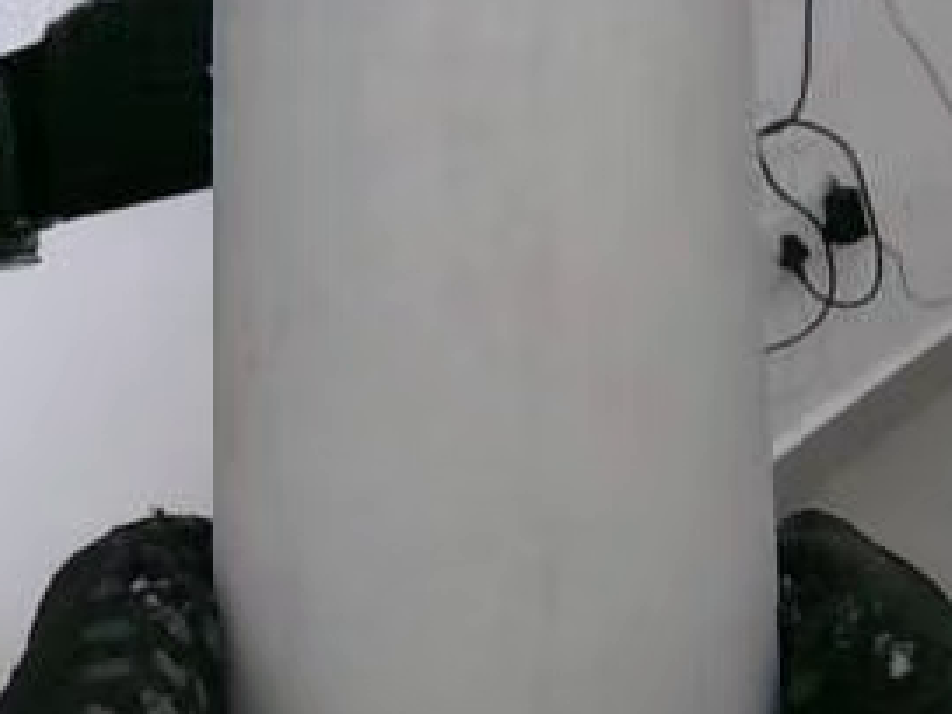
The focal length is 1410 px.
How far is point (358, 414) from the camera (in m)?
0.078
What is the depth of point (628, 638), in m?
0.077
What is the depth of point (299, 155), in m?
0.080
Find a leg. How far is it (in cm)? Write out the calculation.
Location: (498, 421)
Edge pixels: (215, 490), (771, 490)
Apparent size = 771 - 215 = 556 px
Real size ≈ 3.3 cm
Distance from the camera = focal length × real size / apparent size = 1410 × 3.3 / 556 = 8.4 cm
